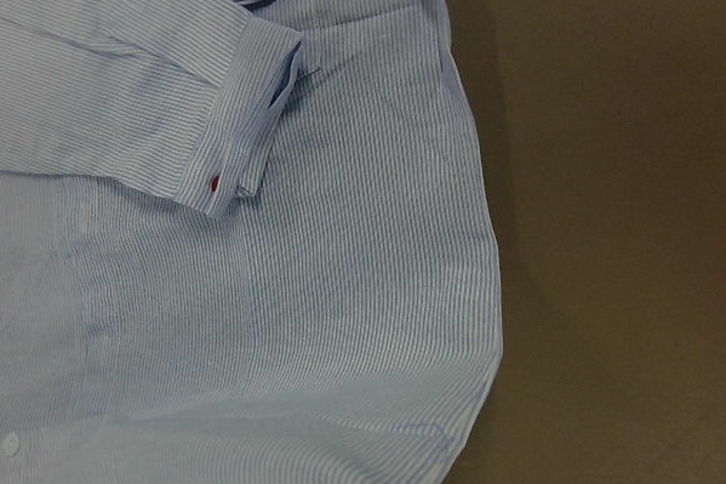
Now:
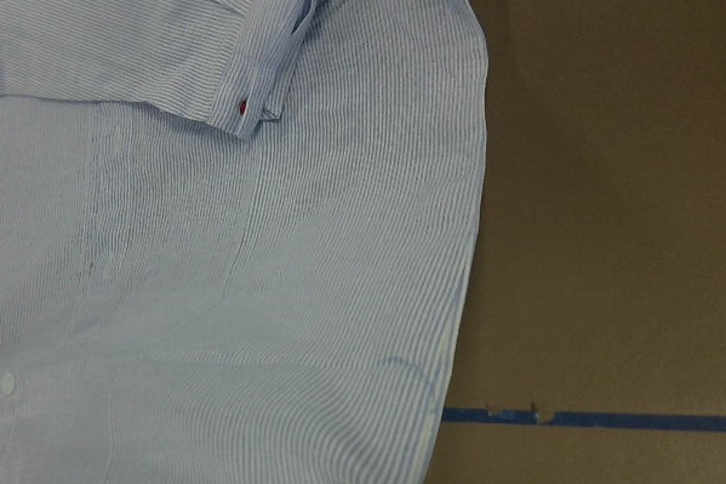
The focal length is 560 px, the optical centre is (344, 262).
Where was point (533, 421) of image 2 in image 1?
out of view
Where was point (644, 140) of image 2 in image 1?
[624, 266]
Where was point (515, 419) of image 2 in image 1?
out of view
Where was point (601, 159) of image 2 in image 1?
[581, 285]
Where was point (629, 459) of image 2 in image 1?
out of view
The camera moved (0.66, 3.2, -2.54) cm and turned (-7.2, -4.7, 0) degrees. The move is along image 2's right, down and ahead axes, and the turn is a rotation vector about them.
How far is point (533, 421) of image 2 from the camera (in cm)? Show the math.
Same point in image 1: out of view, so can't triangulate
Depth ≈ 35.1 cm
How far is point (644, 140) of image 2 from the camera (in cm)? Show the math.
Same point in image 1: (624, 266)
Lens distortion: small
Corrected for the turn = (624, 266) rotated by (7.2, 4.7, 0) degrees = (686, 194)
Shift in y = 194 − 140 = 54 px
Pixels from centre = 194 − 262 = -68 px
Depth = (focal length × move down − pixels from centre × move ahead) / shift = (560 × 3.2 − (-68) × (-2.54)) / 54 = (1792 − 172.72) / 54 = 1619.28 / 54 = 30.0 cm
